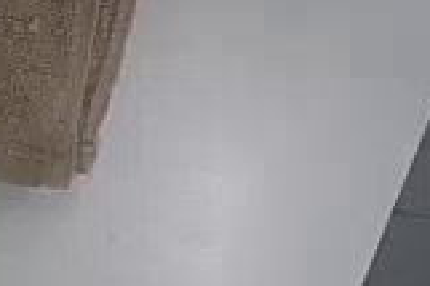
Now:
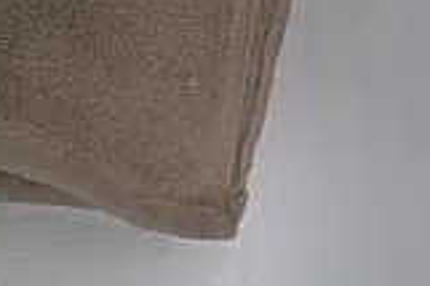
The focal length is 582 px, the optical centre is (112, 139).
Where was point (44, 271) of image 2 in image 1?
out of view
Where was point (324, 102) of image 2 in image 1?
[196, 50]
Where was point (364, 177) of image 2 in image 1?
[239, 129]
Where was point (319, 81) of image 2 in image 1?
[190, 27]
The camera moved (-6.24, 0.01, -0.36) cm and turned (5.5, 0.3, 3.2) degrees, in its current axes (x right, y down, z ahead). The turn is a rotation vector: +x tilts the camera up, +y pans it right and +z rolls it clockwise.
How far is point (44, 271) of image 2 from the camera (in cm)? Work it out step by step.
In image 1: out of view, so can't triangulate
Depth by eye ≈ 23.5 cm
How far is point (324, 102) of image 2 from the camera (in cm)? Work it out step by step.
In image 1: (196, 50)
Lens distortion: small
With the camera's turn undone = (196, 50) rotated by (-5.5, -0.3, -3.2) degrees = (189, 102)
Shift in x = 189 − 324 = -135 px
Pixels from centre = 189 − 112 = 77 px
Depth = (focal length × move right − pixels from centre × move ahead) ÷ shift = (582 × (-6.24) − 77 × (-0.36)) ÷ (-135) = (-3631.68 − (-27.72)) ÷ (-135) = -3603.96 ÷ (-135) = 26.7 cm
